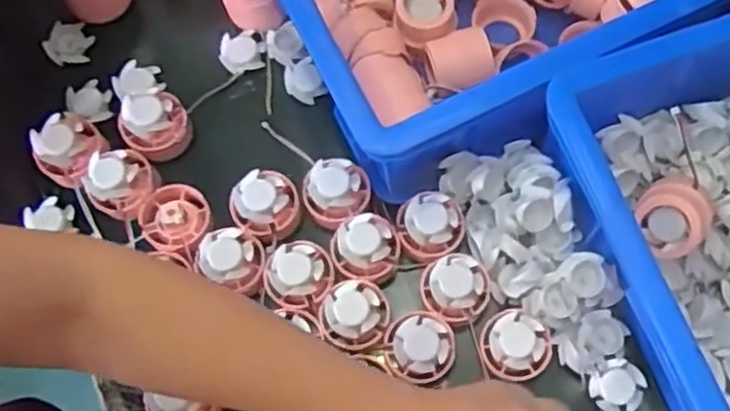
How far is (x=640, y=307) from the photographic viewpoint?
1.673 feet

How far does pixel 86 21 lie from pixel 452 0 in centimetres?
32.1

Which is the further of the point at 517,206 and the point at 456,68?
the point at 456,68

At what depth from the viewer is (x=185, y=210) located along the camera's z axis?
0.596m

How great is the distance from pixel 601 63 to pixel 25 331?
15.35 inches

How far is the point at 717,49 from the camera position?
51.6 centimetres

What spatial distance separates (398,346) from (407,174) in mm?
142

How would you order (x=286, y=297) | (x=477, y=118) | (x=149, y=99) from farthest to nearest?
(x=149, y=99)
(x=286, y=297)
(x=477, y=118)

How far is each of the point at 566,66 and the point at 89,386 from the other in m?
1.035

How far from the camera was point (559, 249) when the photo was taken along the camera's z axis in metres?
0.553

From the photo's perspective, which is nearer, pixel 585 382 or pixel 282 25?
pixel 585 382

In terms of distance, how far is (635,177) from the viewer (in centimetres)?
54.2

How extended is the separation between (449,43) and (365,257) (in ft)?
0.635

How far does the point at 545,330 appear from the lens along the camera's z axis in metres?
0.521

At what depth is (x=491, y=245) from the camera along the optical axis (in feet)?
1.806

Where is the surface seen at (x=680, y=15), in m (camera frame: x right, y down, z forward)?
(0.226, -0.135, 0.505)

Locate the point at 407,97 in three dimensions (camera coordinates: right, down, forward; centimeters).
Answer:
(3.5, -8.4, 57.5)

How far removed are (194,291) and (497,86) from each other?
247 millimetres

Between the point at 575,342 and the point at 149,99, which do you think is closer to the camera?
the point at 575,342

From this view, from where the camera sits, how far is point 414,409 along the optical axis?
430mm

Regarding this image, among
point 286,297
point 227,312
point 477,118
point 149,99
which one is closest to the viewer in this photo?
point 227,312

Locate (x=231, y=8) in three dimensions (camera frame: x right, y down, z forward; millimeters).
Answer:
(-111, -167, 645)

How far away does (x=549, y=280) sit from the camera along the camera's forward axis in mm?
531
